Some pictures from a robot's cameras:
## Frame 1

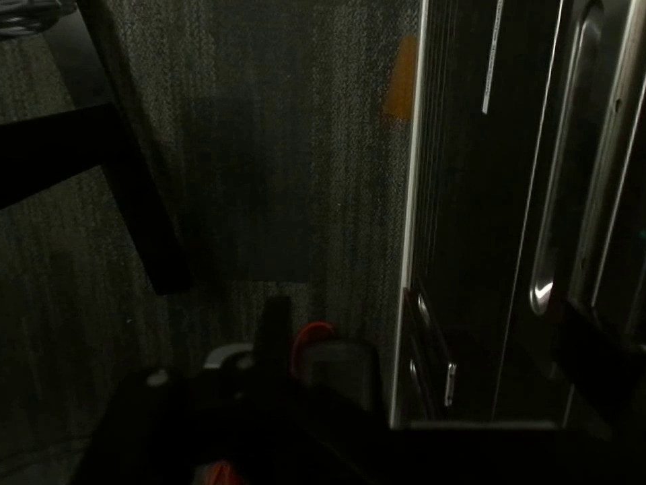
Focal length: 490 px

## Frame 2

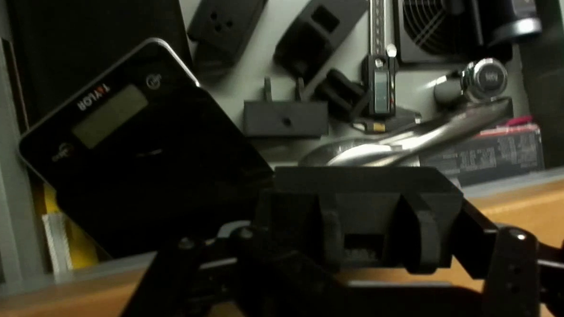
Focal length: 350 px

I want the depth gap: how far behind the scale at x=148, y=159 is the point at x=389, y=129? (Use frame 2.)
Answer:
5.9 centimetres
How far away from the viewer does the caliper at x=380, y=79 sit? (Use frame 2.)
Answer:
34.3 centimetres
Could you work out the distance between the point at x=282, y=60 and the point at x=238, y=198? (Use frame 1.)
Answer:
24.9 centimetres
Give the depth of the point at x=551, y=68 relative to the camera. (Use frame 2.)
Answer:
34.3 centimetres
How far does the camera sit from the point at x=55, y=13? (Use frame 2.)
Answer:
29.0 centimetres
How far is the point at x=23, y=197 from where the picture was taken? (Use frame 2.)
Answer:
28.6 centimetres
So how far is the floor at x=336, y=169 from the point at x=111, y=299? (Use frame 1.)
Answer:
51.7 centimetres
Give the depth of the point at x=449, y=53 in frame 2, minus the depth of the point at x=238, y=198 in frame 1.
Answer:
-54.2 centimetres
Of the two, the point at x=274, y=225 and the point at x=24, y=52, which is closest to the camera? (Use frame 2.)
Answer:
The point at x=274, y=225
